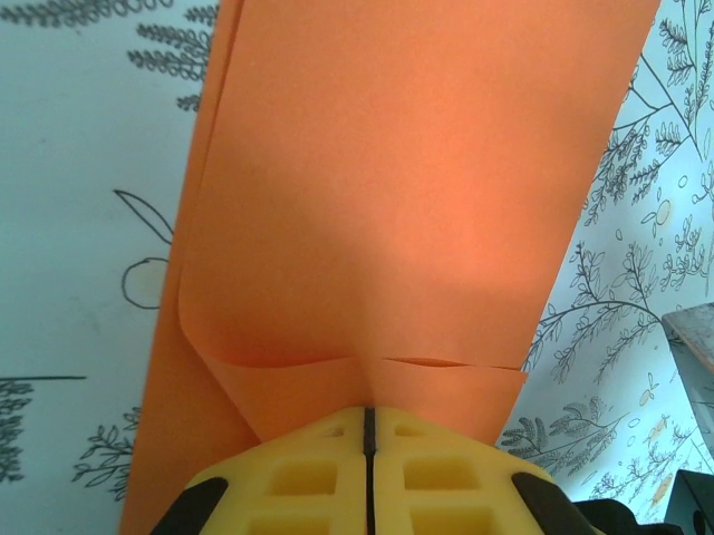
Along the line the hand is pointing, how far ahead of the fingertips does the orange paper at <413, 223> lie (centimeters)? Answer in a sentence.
Ignoring sideways offset, the orange paper at <413, 223> is ahead of the fingertips along the approach axis by 1.2 centimeters.
